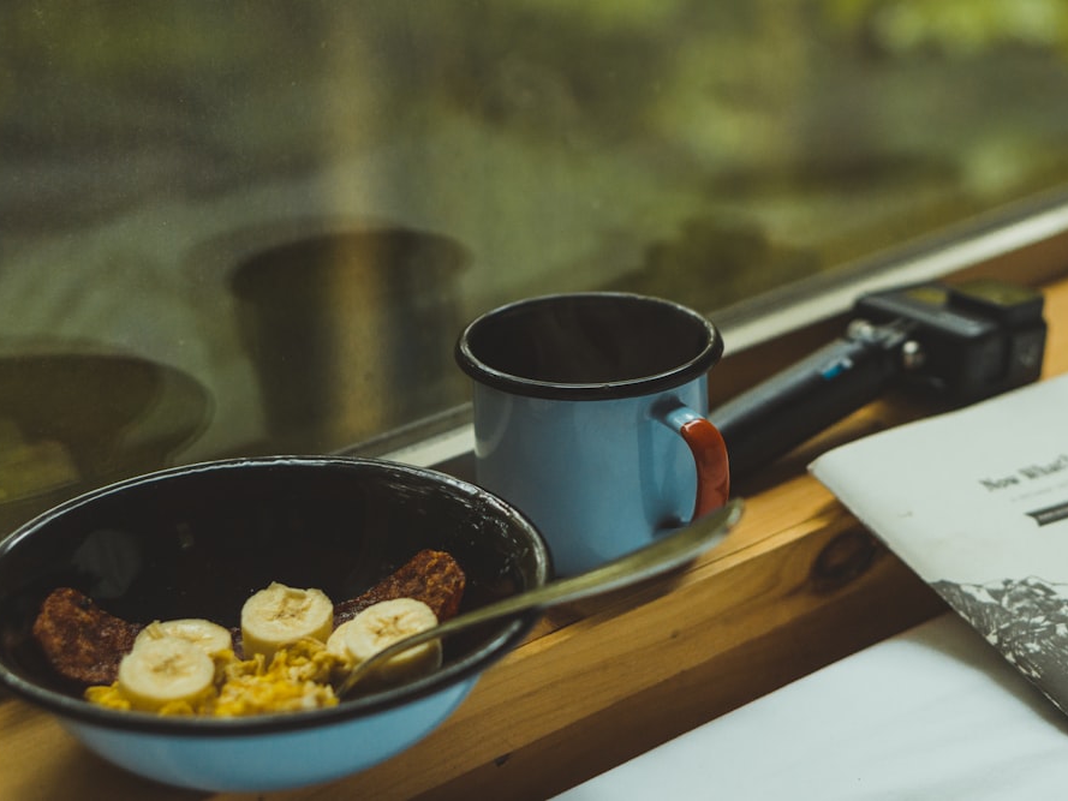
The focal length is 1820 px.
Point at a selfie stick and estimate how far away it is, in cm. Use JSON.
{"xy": [889, 358], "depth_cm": 73.0}
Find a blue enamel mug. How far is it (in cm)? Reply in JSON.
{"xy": [595, 419], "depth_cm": 58.5}
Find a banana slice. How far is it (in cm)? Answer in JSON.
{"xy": [387, 633], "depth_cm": 52.8}
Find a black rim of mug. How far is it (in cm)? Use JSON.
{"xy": [591, 388], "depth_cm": 57.8}
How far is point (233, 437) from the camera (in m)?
0.64
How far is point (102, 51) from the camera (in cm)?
56.3
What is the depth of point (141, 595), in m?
0.55
